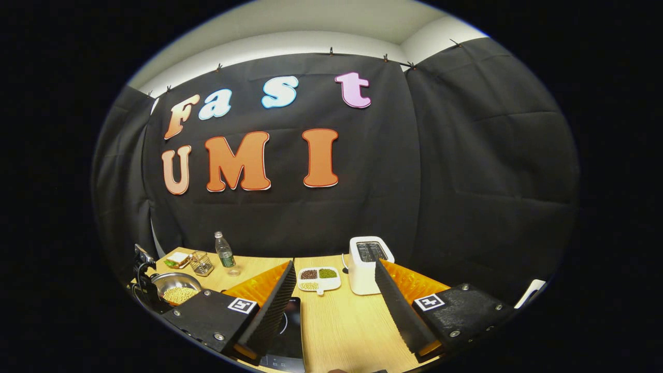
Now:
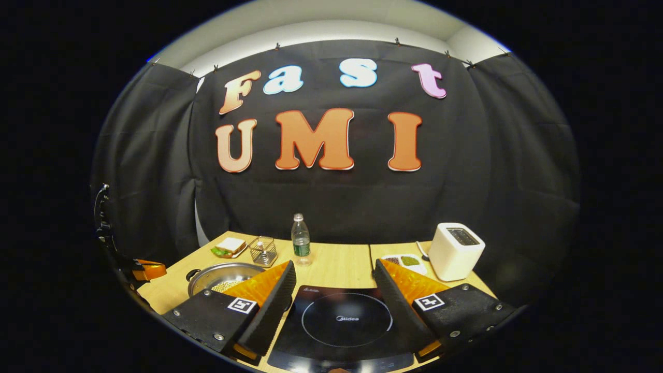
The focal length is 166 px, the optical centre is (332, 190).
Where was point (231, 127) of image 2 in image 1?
[172, 152]
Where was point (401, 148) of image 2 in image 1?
[316, 165]
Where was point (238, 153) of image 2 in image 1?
[178, 177]
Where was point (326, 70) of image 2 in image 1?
[252, 92]
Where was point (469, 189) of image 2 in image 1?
[399, 198]
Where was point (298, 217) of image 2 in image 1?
[218, 235]
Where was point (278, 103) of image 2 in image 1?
[209, 128]
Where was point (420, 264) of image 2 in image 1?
[337, 277]
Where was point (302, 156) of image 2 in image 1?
[227, 179]
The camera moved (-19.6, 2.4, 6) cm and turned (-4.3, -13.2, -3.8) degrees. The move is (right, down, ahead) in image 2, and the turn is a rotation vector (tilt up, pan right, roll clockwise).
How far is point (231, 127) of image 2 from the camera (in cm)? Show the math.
Same point in image 1: (172, 152)
Lens distortion: too large to triangulate
Estimated depth ≈ 68.8 cm
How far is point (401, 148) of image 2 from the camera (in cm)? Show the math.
Same point in image 1: (316, 165)
Lens distortion: too large to triangulate
Estimated depth ≈ 65.7 cm
